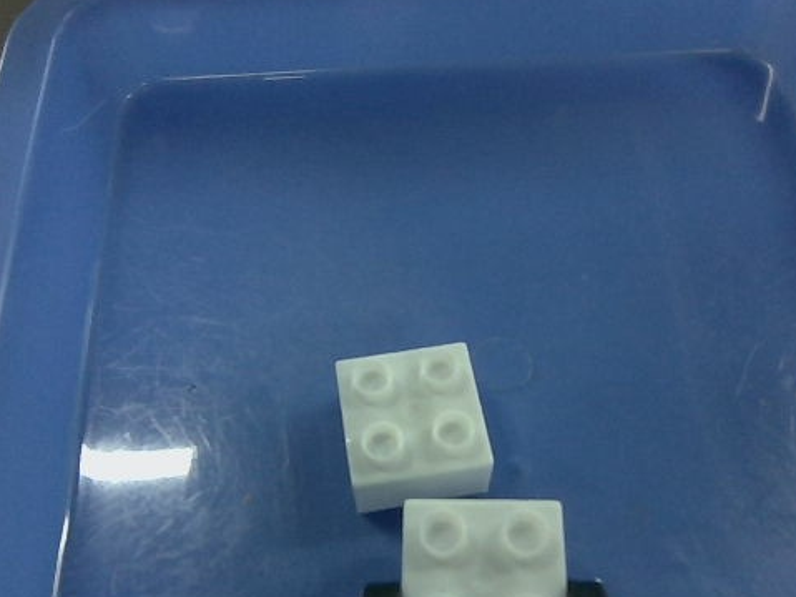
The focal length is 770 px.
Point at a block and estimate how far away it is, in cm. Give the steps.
Position in the image: (416, 436)
Edge pixels: (346, 437), (482, 416)
Size in pixels = sqrt((482 - 346)^2 + (437 - 416)^2) = 138 px
True size ≈ 3.1 cm
Depth = focal length * true size / size in pixels = 770 * 3.1 / 138 = 17.3 cm
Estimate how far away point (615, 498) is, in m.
0.19
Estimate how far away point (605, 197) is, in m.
0.23
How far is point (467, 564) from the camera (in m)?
0.15
